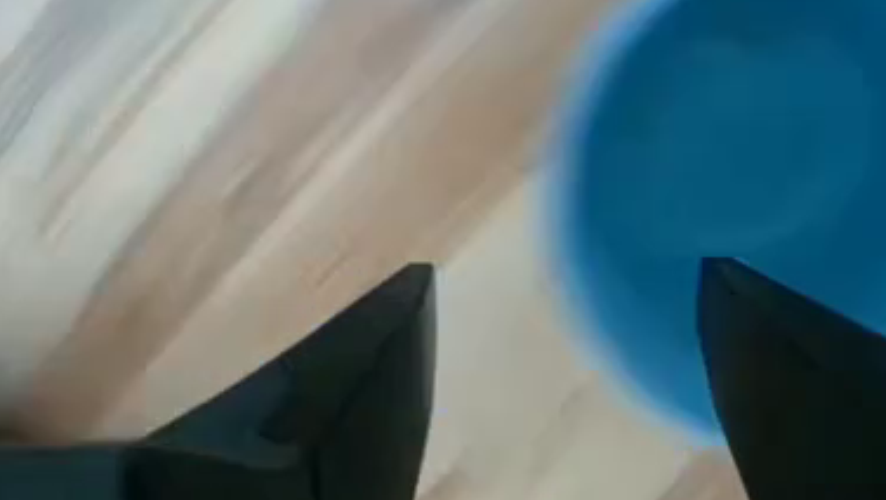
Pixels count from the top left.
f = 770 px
Quick check: fingertips to the mug near (851, 133), along the approach axis, how far? -> 92 mm
Give me the side offset to the mug near (851, 133), measured from the fingertips. -> right by 82 mm
